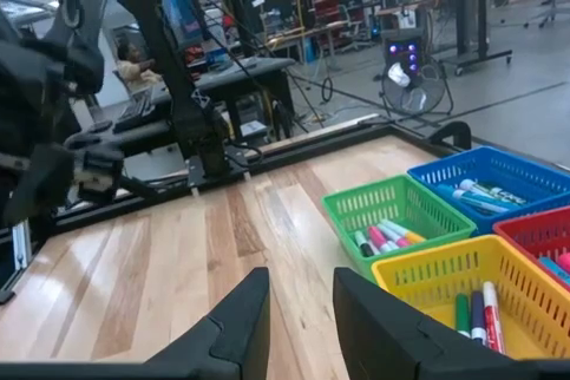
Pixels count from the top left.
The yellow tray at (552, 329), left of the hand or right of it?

The answer is right.

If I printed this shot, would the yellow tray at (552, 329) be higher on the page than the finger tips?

No.

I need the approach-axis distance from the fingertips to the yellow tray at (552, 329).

About 12.8 centimeters along the axis.

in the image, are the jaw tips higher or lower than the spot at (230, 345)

The jaw tips are higher in the image.

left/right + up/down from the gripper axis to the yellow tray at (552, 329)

Move the gripper 19.5 centimeters right and 11.6 centimeters down.

